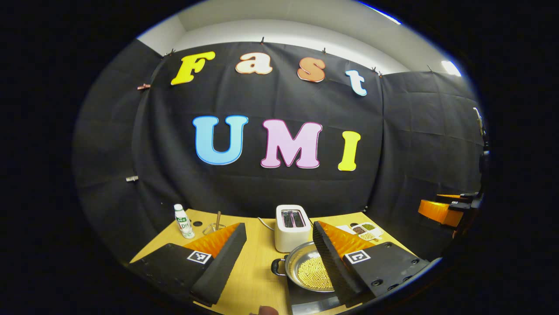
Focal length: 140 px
Guess how far the surface at [314, 144] is from the lens. Measure in mm. Digits only.
795
Depth of the surface at [183, 152] from the viewer in mm? Digits only.
716
How far back from the lens is the surface at [326, 145] in mm? Digits only.
802
How far from the surface at [328, 180] is the surface at [219, 65] in mm? Digits only.
1146
What is the depth value of the surface at [315, 104] in mm? Digits only.
774
